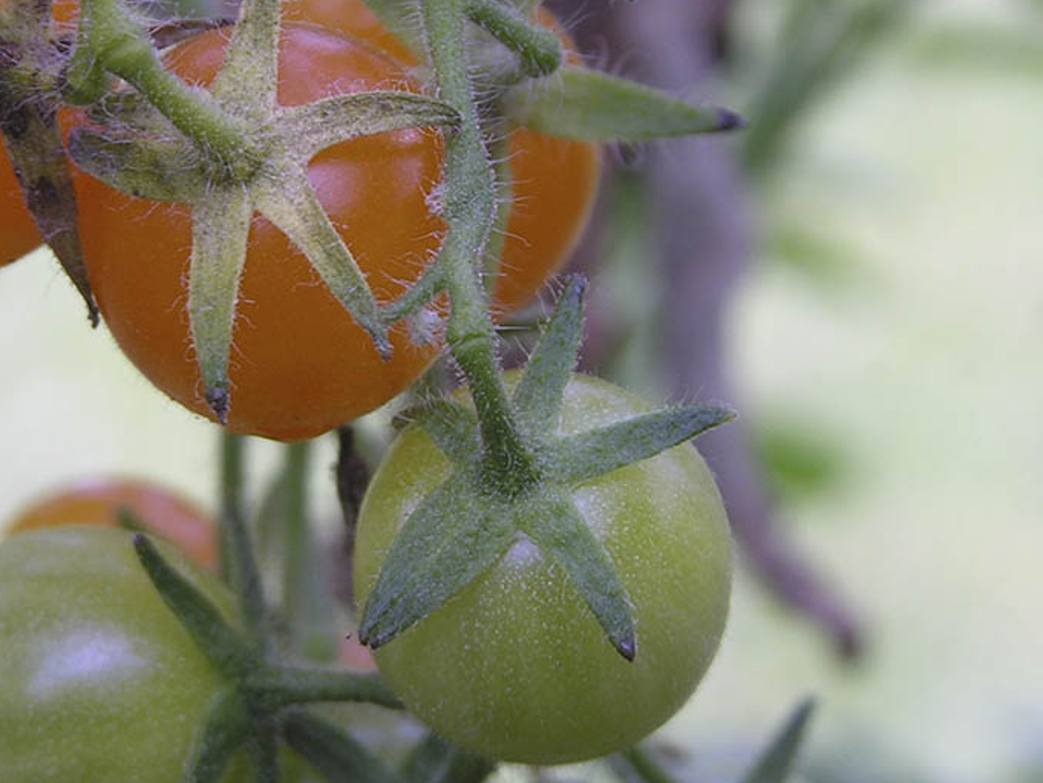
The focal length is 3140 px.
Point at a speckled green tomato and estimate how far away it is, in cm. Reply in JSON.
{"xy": [541, 619], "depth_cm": 19.6}
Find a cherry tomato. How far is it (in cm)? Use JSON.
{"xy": [276, 281], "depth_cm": 19.7}
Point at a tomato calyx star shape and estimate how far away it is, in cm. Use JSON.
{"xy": [248, 169], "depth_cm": 19.6}
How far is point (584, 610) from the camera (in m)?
0.196
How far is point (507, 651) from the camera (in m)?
0.195
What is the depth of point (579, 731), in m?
0.197
